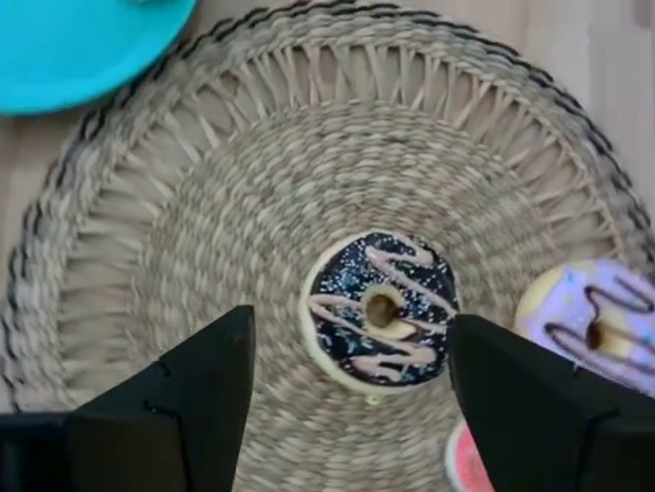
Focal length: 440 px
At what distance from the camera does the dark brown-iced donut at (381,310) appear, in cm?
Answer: 22 cm.
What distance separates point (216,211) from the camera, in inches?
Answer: 10 in.
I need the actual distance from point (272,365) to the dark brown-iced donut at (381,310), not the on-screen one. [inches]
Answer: 3 in.
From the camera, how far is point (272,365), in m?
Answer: 0.24 m.
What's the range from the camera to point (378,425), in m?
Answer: 0.24 m.
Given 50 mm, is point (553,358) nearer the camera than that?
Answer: No.
